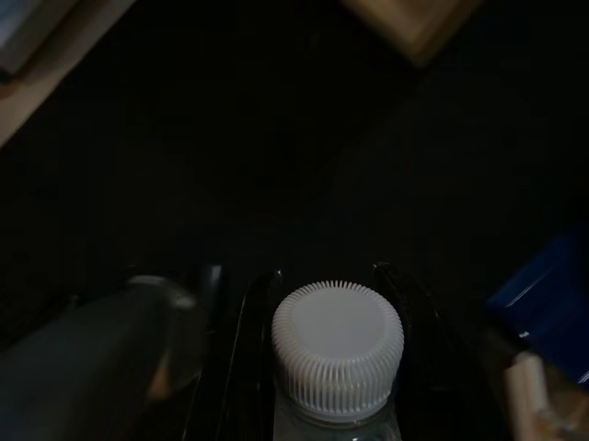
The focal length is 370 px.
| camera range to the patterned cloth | Not in the image. |
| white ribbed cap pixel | (338, 346) |
